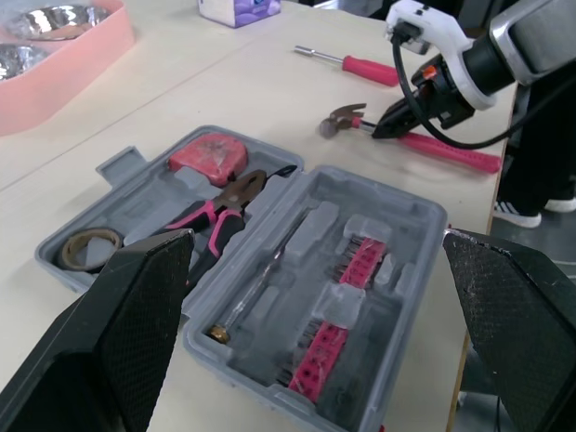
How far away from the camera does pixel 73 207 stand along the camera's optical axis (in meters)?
0.298

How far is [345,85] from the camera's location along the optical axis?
474 mm

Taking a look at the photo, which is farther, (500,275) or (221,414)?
(221,414)

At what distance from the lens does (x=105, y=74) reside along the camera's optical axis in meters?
0.469

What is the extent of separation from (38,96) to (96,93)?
69mm

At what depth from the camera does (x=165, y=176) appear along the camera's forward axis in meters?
0.321

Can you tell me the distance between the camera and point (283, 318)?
236 mm

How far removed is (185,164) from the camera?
0.324 meters

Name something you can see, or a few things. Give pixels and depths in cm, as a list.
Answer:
- pink-handled pliers (216, 214): 29.0 cm
- dark tape roll (89, 247): 26.4 cm
- pink tape measure (208, 155): 32.9 cm
- grey plastic tool case (404, 225): 29.3 cm

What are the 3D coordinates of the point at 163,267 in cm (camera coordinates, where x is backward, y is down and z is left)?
(-7.9, 1.1, 2.7)

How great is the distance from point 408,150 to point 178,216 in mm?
245

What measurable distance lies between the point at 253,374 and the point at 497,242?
166 millimetres

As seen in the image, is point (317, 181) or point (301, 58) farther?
point (301, 58)

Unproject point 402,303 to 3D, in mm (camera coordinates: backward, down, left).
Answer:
(-243, 58, -76)

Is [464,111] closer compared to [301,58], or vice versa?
[464,111]

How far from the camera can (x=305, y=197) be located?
12.00 inches

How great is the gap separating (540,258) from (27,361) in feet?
0.309

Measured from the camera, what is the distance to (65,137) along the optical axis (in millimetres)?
371
